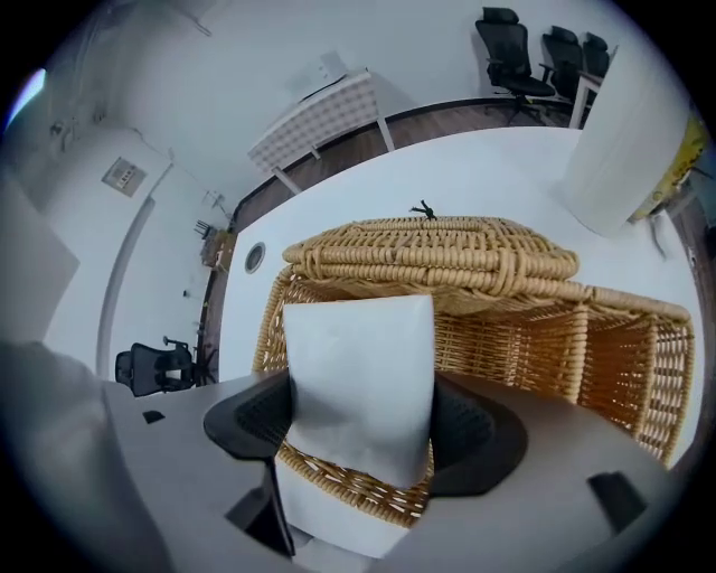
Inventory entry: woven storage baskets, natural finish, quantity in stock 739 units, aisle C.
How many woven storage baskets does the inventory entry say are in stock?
739 units

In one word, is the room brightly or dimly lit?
Brightly

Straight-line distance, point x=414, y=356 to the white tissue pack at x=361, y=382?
about 2.4 centimetres

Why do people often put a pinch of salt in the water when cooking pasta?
Salt seasons the pasta from within as it absorbs the cooking water.

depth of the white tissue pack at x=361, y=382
about 6.6 centimetres

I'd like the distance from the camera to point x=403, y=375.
about 6.4 centimetres

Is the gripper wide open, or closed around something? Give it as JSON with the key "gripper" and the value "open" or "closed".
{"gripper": "closed"}

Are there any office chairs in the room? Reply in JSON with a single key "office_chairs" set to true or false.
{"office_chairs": true}

